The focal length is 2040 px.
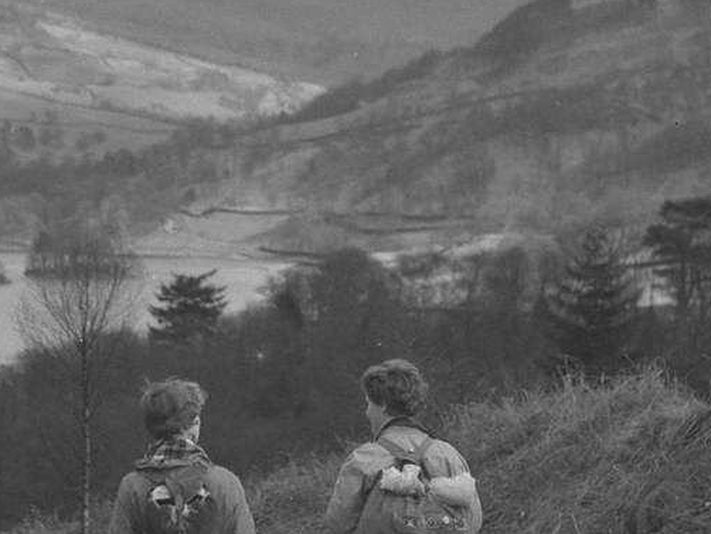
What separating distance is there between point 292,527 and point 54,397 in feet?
194

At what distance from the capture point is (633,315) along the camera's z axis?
7232cm

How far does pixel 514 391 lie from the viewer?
22.0 meters

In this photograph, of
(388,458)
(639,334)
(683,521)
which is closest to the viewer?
(388,458)

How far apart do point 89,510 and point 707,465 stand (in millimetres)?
26319

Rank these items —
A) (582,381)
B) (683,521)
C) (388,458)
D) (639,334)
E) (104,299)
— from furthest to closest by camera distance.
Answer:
(639,334) → (104,299) → (582,381) → (683,521) → (388,458)

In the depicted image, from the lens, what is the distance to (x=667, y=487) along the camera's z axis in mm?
14852

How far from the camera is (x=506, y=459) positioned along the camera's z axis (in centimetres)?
1785

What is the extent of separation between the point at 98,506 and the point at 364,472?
37.5 m

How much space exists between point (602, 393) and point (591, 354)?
152 ft

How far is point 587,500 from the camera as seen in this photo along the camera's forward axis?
15.6 metres

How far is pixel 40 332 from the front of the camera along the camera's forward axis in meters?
64.2

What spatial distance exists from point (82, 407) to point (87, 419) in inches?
103

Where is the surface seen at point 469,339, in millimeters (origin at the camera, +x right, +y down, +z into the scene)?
(4230, 2695, 76653)

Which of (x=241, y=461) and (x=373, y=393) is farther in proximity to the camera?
(x=241, y=461)

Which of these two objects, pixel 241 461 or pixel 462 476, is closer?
pixel 462 476

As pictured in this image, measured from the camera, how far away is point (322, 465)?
2206 cm

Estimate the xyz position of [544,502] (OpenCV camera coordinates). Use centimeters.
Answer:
(147, 184, 1615)

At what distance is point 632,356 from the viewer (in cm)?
5540

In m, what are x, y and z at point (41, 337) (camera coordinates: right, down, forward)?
(-9.98, 2.27, 64.38)

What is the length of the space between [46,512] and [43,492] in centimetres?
468

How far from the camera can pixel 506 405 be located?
62.3ft

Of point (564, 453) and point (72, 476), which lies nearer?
point (564, 453)
